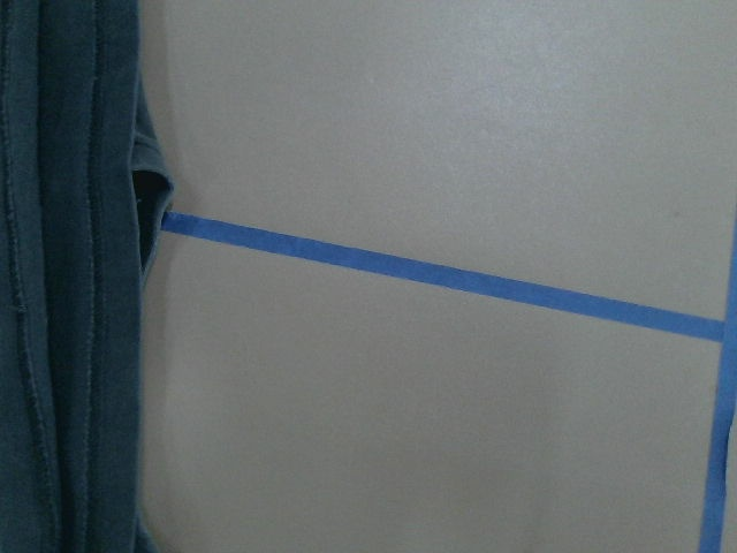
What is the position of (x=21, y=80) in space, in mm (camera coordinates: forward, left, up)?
(242, 159, 89)

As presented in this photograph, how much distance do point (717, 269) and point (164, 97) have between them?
11.07 inches

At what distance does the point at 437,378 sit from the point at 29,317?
0.590ft

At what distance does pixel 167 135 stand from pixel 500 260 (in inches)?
6.73

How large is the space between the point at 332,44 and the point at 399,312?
0.138 m

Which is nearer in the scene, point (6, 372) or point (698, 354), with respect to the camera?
point (6, 372)

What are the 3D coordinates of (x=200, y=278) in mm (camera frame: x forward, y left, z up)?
(247, 78, -2)

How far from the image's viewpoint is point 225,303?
0.246m

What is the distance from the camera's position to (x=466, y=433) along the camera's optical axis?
0.241 m

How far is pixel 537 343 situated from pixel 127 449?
0.187 metres

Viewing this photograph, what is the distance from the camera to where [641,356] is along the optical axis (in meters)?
0.249

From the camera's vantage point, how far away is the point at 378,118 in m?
0.261

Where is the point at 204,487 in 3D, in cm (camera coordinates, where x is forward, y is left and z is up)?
(23.4, 7.3, -9.4)

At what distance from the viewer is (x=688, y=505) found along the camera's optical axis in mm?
240

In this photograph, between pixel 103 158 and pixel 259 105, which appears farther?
pixel 259 105

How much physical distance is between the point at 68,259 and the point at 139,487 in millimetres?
105

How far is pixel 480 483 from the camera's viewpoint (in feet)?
0.782

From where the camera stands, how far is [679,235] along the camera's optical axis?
0.846 ft

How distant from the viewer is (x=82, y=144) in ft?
0.792

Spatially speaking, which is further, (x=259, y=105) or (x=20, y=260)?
(x=259, y=105)

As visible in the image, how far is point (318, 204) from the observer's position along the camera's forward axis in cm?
25.4
